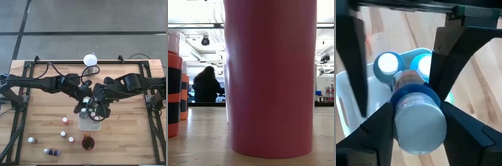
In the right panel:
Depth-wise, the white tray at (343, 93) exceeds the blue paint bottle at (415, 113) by 0.276 metres.
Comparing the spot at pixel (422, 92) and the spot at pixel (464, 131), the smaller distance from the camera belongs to the spot at pixel (464, 131).
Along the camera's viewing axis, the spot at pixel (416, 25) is 0.439 metres out.
